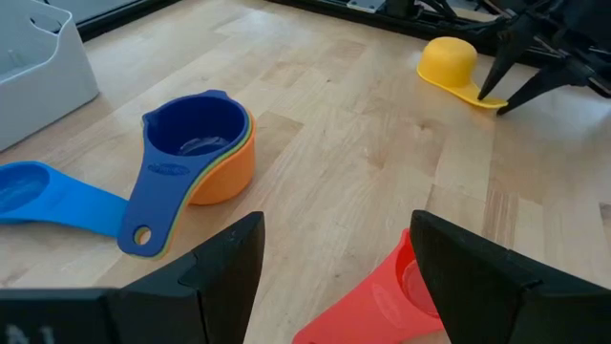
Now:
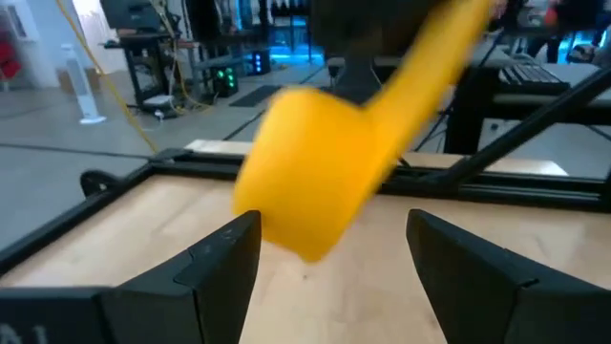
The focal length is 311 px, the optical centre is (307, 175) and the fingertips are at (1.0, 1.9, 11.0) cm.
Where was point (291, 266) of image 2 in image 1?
[318, 70]
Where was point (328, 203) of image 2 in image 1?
out of view
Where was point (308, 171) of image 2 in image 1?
out of view
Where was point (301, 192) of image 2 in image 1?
out of view
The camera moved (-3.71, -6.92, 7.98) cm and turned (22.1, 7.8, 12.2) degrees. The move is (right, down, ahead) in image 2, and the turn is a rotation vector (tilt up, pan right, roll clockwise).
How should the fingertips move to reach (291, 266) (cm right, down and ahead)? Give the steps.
In image 1: (318, 70)
Lens distortion: small
Corrected for the turn = (318, 70) rotated by (-22.1, -7.8, -12.2) degrees = (267, 197)
Shift in y = 197 - 266 = -69 px
Pixels from centre = 197 - 175 = 22 px
Depth = (focal length * move down - pixels from centre * move ahead) / shift = (311 * (-6.92) - 22 * 7.98) / (-69) = (-2152.12 - 175.56) / (-69) = -2327.68 / (-69) = 33.7 cm
Right of the camera = (x - centre x) * depth / focal length = (291 - 307) * 33.7 / 311 = -1.7 cm
Down from the camera = (y - centre y) * depth / focal length = (266 - 175) * 33.7 / 311 = 9.9 cm
From the fingertips = (right, down, depth) - fingertips = (-1.7, 9.9, 33.7) - (1.0, 1.9, 11.0) = (-2.7, 8.0, 22.7) cm
Would closing now pinch that exact spot? no
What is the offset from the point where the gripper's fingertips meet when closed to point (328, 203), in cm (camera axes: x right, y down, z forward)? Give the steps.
In image 1: out of view, so can't triangulate
Depth by eye: about 11.7 cm
Right of the camera = (x - centre x) * depth / focal length = (328 - 307) * 11.7 / 311 = 0.8 cm
Down from the camera = (y - centre y) * depth / focal length = (203 - 175) * 11.7 / 311 = 1.1 cm
From the fingertips = (right, down, depth) - fingertips = (0.8, 1.1, 11.7) - (1.0, 1.9, 11.0) = (-0.2, -0.8, 0.7) cm
Would closing now pinch that exact spot? maybe
